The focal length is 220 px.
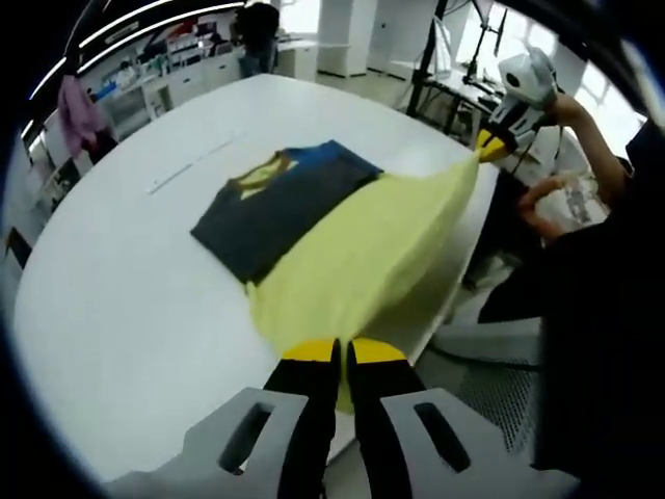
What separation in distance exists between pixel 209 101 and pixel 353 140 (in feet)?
2.230

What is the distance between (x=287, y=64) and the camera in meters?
2.016

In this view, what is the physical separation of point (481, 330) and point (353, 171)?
0.340 m

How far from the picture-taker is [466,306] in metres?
0.317

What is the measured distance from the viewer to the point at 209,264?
0.889ft

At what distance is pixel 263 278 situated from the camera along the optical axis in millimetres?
269

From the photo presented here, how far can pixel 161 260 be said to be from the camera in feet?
0.860

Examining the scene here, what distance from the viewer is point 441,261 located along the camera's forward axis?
1.031ft

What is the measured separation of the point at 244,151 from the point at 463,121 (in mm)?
2062

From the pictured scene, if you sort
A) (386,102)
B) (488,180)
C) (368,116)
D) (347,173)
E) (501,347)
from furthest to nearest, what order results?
(386,102)
(368,116)
(488,180)
(347,173)
(501,347)

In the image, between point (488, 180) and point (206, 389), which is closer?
point (206, 389)

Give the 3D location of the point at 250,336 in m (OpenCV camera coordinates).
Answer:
(-0.107, 0.108, 0.229)

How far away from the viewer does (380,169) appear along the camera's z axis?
0.412m

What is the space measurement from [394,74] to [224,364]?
199.17 inches

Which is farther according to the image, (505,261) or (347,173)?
(505,261)

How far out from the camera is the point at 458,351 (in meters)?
0.208

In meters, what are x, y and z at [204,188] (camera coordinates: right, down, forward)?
(-0.262, -0.107, 0.351)
